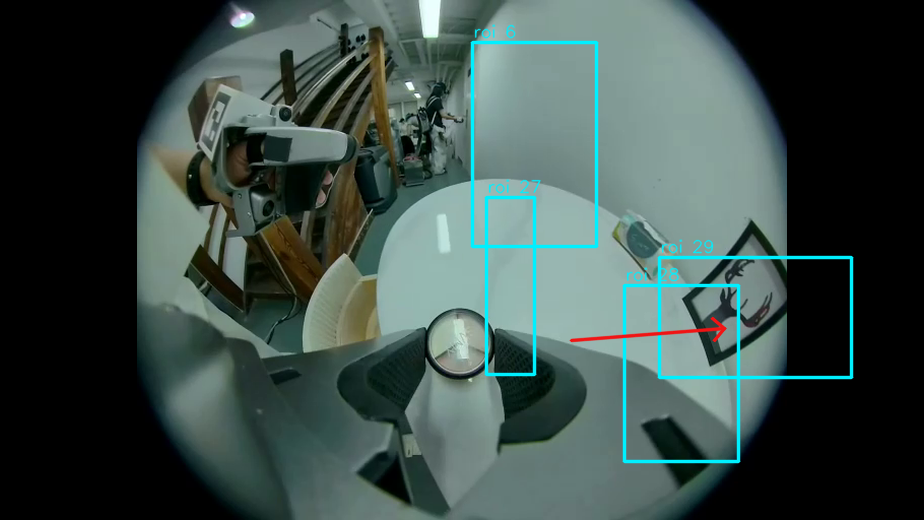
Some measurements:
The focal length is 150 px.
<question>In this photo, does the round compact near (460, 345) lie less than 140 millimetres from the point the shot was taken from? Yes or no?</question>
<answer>yes</answer>
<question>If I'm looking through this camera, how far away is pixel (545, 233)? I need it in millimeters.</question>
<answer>233</answer>
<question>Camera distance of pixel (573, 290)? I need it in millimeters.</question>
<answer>161</answer>
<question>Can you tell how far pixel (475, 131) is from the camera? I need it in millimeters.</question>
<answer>1821</answer>
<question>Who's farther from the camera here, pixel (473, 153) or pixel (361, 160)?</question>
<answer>pixel (473, 153)</answer>
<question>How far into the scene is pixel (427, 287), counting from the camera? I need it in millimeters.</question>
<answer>166</answer>
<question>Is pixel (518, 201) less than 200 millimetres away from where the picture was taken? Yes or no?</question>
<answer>no</answer>
